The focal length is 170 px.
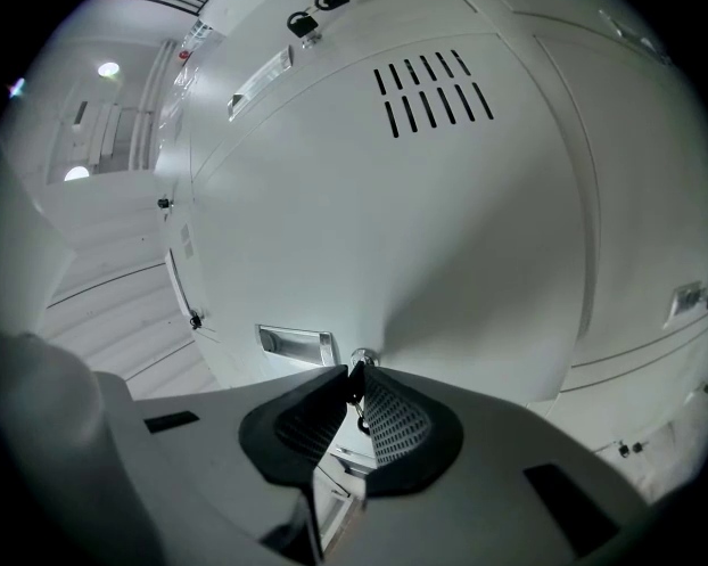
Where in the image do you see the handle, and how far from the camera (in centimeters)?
(294,343), 17.9 centimeters

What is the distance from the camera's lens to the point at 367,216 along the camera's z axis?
0.351ft

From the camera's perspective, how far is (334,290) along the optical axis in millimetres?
137

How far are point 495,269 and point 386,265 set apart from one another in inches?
2.63

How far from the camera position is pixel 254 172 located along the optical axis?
13.6cm

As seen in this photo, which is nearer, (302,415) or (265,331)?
(302,415)

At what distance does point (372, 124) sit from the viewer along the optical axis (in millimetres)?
86

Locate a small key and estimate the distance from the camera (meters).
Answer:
(357, 377), 0.105 meters

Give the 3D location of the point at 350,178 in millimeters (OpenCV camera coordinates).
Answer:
(-3, -69, 103)

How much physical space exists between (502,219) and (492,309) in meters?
0.054

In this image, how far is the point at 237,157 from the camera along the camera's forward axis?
14.1 centimetres

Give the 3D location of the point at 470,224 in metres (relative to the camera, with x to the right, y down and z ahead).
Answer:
(0.065, -0.032, 0.082)

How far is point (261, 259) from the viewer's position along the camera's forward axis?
0.165 metres

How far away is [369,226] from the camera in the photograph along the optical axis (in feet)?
0.355

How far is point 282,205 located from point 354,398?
0.158m

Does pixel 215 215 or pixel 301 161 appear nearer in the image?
pixel 301 161

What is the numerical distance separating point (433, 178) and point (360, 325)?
0.374 ft

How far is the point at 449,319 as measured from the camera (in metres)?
0.103

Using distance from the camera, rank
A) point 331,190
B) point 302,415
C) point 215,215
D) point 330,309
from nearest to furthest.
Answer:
point 302,415 → point 331,190 → point 330,309 → point 215,215
